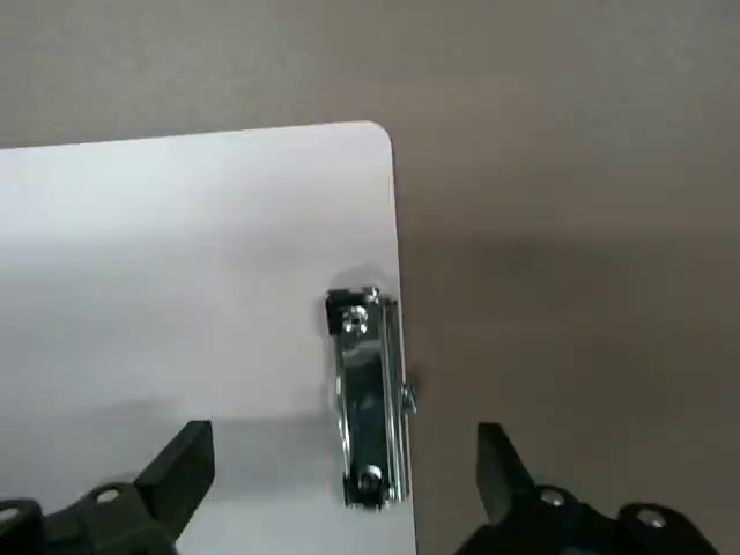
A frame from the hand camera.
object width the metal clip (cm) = 3.1
